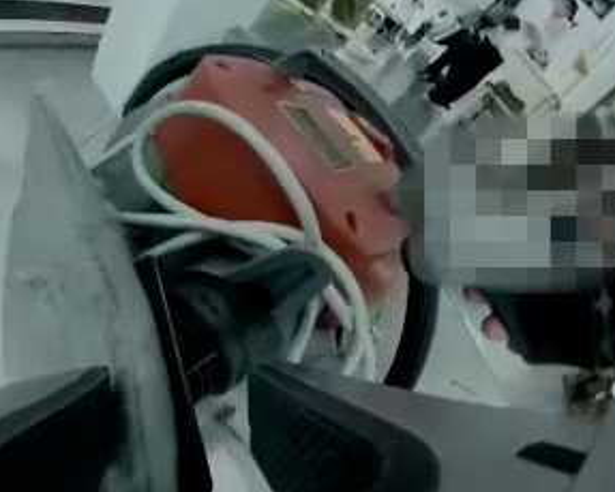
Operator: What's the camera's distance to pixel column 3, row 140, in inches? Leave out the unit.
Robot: 15.8
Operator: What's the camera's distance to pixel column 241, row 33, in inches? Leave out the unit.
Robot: 25.5
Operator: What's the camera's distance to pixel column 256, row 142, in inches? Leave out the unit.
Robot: 5.4
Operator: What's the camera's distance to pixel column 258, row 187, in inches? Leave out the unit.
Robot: 6.4
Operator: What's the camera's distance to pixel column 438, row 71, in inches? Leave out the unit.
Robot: 102.1
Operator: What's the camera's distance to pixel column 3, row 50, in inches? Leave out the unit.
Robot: 18.2
